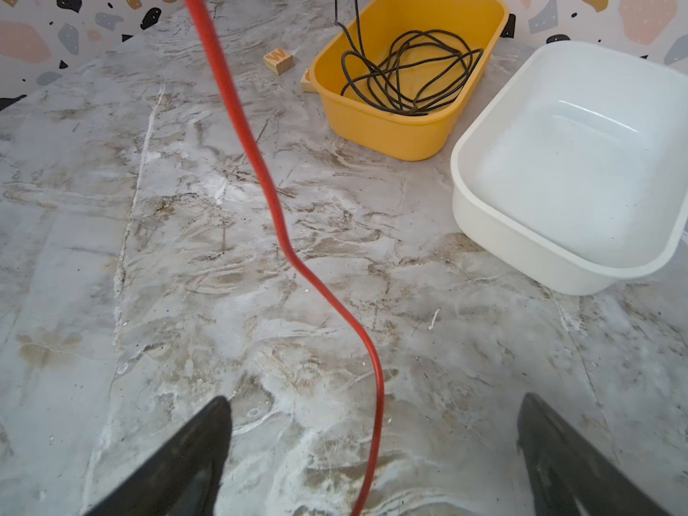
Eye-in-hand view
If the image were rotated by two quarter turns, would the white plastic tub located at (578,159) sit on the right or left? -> left
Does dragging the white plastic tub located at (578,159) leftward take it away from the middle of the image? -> no
